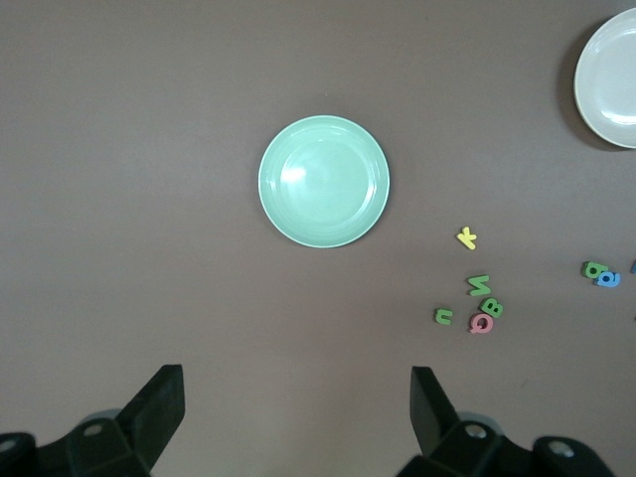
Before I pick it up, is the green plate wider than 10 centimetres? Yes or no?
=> yes
